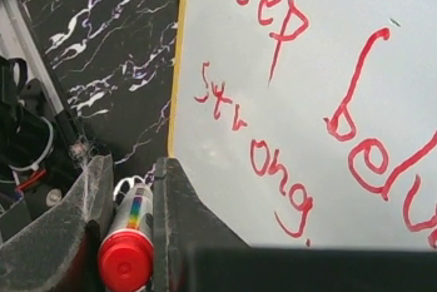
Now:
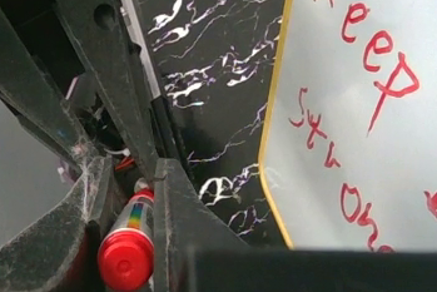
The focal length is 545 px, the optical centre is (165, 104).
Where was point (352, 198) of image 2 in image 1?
[261, 151]
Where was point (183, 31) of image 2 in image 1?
[80, 47]
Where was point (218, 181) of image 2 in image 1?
[130, 180]
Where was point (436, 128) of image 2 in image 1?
[326, 56]
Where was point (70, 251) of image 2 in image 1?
on the gripper
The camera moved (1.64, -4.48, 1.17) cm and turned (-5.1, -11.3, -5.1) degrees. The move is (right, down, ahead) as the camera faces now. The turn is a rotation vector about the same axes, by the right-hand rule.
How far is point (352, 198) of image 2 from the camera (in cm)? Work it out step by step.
Match in image 1: (261, 151)
Lens distortion: small
Corrected for the turn = (261, 151) rotated by (5.1, 11.3, 5.1) degrees = (374, 117)
Disparity in y = 117 - 198 = -81 px
Pixels from centre = 117 - 104 = 13 px
Depth = (focal length * move down - pixels from centre * move ahead) / disparity = (545 * (-4.48) - 13 * 1.17) / (-81) = (-2441.6 - 15.21) / (-81) = -2456.81 / (-81) = 30.3 cm
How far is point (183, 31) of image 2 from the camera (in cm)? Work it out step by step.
Match in image 1: (80, 47)
Lens distortion: small
Corrected for the turn = (80, 47) rotated by (5.1, 11.3, 5.1) degrees = (195, -4)
Disparity in y = -4 - 31 = -35 px
Pixels from centre = -4 - 104 = -108 px
Depth = (focal length * move down - pixels from centre * move ahead) / disparity = (545 * (-4.48) - (-108) * 1.17) / (-35) = (-2441.6 - (-126.36)) / (-35) = -2315.24 / (-35) = 66.1 cm
